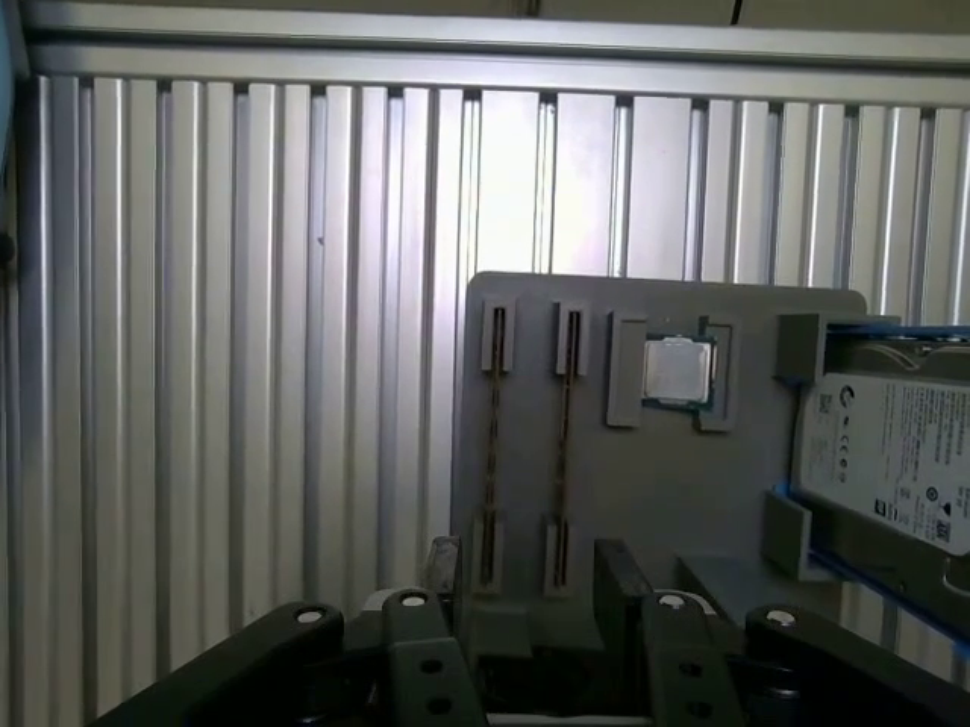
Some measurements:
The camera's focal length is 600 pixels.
Find the true width of the small square silver processor chip. Report lengths in cm. No need to be exact. Say it as you would aloud.
Answer:
Three centimetres
